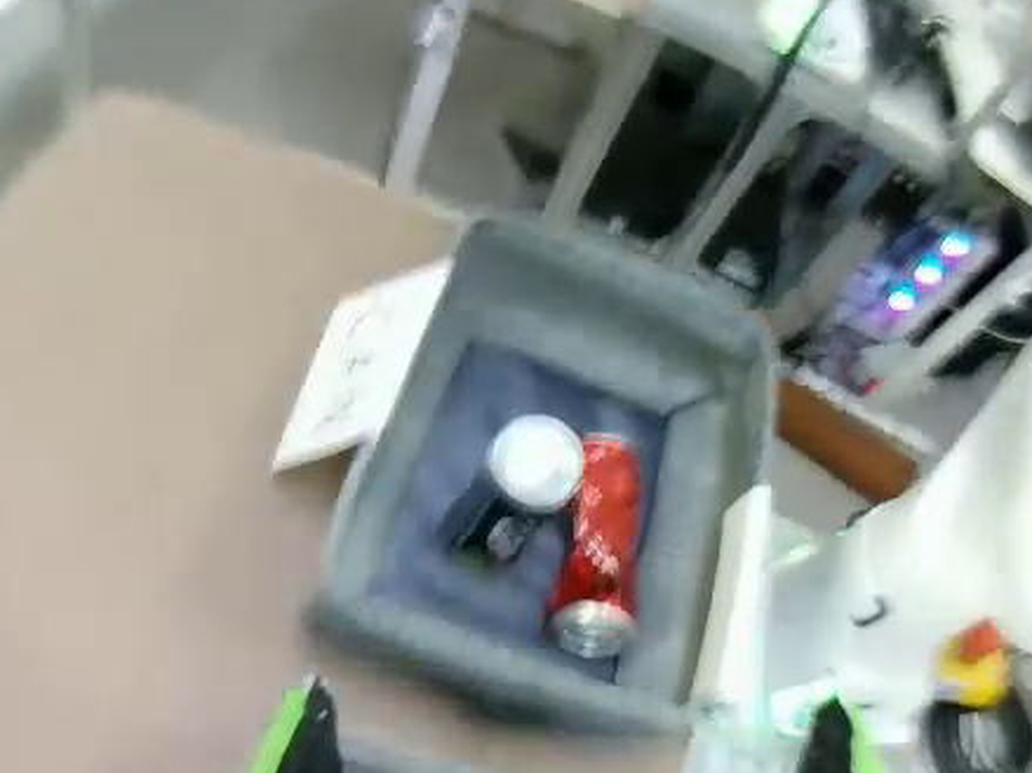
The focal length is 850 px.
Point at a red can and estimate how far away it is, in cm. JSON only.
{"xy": [593, 614], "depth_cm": 49.1}
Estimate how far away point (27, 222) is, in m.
0.537
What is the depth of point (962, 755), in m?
0.761
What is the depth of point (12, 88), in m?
1.619
